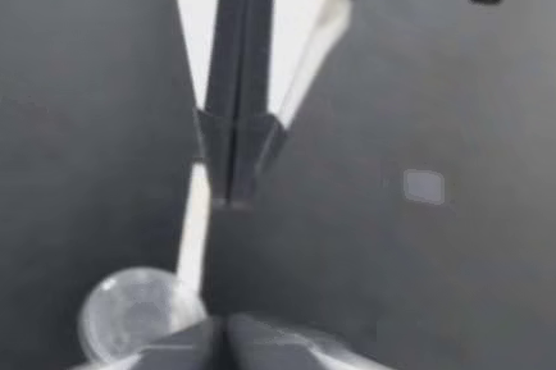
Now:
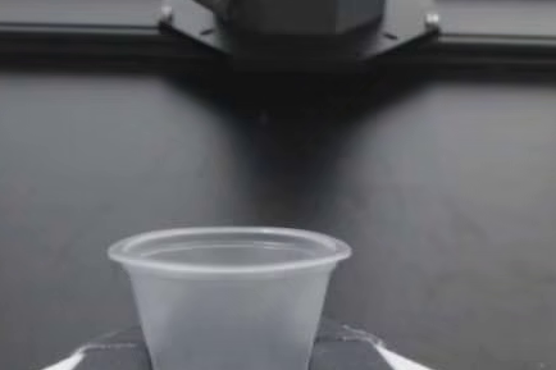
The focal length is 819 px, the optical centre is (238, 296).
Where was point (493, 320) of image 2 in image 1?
[405, 94]
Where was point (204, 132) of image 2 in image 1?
out of view
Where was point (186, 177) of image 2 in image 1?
out of view
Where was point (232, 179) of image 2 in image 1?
out of view
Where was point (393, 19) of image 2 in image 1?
out of view
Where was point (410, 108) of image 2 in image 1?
out of view
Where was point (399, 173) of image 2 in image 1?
out of view
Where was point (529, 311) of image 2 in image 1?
[439, 91]
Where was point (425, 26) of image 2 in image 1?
out of view
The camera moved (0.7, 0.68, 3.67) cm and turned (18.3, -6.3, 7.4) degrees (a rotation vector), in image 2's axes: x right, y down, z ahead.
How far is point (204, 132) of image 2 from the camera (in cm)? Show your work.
Same point in image 1: out of view, so can't triangulate
Estimated depth ≈ 51.3 cm
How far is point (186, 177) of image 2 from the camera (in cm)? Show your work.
Same point in image 1: out of view, so can't triangulate
Estimated depth ≈ 47.4 cm
